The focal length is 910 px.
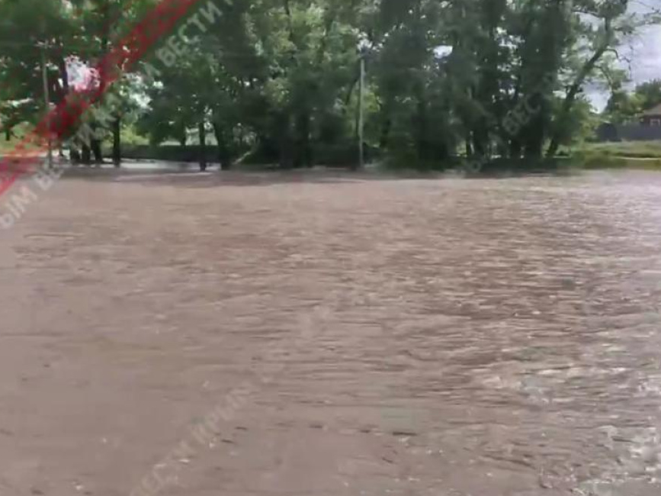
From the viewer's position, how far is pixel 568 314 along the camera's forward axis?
6.25m

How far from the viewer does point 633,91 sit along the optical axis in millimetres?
32980

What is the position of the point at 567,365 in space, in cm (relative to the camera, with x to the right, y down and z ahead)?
(128, 64, 484)

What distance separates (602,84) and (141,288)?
28.7 meters

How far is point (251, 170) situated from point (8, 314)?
27.1 m

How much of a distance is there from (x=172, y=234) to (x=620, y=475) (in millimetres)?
8692

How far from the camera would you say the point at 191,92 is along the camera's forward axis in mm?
33343

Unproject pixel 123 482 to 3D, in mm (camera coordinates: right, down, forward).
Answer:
(-715, 812, 3171)

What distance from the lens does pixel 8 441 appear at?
3.61 m

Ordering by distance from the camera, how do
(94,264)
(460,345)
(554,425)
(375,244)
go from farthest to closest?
(375,244) → (94,264) → (460,345) → (554,425)

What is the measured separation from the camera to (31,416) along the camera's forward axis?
3.92 m

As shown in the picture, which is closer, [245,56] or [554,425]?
[554,425]

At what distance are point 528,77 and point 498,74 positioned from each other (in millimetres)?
1122

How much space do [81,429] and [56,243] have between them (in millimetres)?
7096

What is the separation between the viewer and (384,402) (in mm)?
4173

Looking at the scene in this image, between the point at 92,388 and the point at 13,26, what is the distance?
32640 mm

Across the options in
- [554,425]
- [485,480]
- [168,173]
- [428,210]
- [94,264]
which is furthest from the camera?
[168,173]

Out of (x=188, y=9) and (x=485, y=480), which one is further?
(x=188, y=9)

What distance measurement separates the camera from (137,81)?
34186 mm

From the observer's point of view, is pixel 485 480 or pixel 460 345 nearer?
pixel 485 480

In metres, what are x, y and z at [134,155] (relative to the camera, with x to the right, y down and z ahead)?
(-10.33, -4.89, 48.27)

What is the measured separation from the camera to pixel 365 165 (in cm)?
3429

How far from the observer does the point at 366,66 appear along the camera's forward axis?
3257 centimetres
